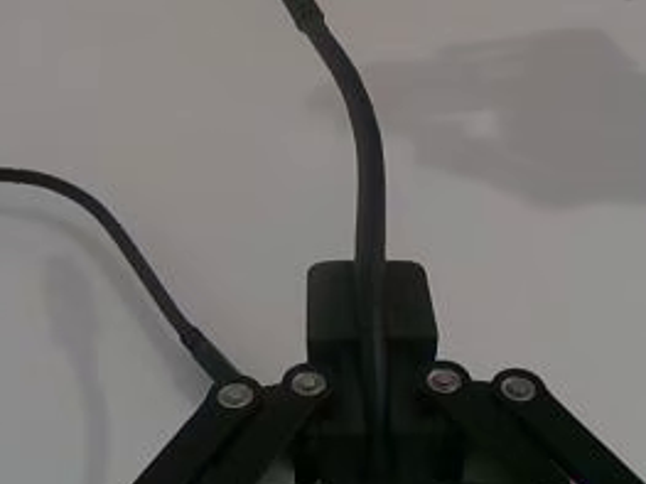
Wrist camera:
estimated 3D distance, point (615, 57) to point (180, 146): 179 mm.
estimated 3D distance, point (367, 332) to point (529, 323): 158 mm.
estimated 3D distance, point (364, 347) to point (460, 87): 246 mm.
